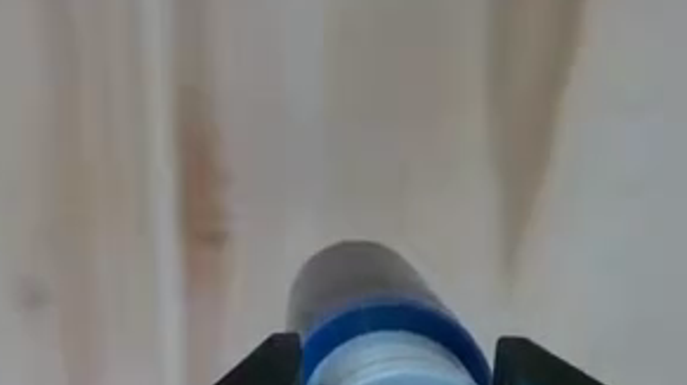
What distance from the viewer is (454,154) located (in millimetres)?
239

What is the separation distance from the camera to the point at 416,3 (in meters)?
0.23

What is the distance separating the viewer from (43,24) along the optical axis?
23.3 cm

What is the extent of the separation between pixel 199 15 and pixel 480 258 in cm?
11.5

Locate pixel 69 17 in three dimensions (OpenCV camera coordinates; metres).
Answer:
(-0.083, -0.052, 0.233)

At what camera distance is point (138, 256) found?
0.803ft

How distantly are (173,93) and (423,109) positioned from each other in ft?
0.25

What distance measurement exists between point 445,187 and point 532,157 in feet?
0.09

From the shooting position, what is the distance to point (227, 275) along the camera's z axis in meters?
0.25

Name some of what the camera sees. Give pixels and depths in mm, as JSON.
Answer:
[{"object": "small blue bottle", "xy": [381, 331], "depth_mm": 108}]

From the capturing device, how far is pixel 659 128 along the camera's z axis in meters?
0.24

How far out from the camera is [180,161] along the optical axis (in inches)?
9.44

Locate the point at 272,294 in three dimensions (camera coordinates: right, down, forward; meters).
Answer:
(-0.023, 0.033, 0.247)

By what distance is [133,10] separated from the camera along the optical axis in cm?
23.2

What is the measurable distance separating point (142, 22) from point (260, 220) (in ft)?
0.23
